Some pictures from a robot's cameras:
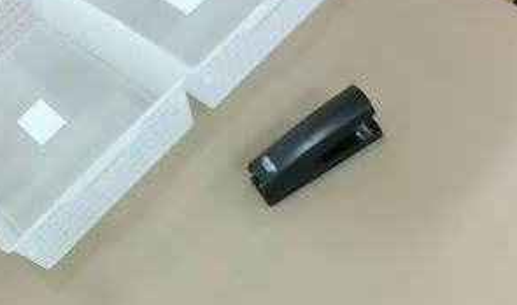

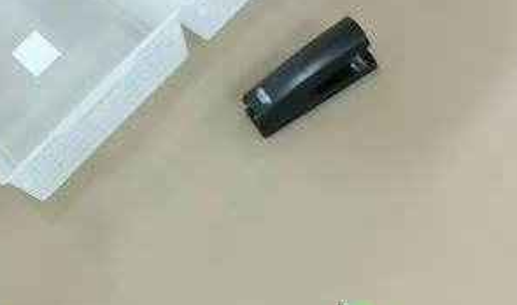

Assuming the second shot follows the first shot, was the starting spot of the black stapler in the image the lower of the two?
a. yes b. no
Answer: a
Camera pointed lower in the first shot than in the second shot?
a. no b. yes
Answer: a
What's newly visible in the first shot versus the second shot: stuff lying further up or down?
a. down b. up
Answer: b
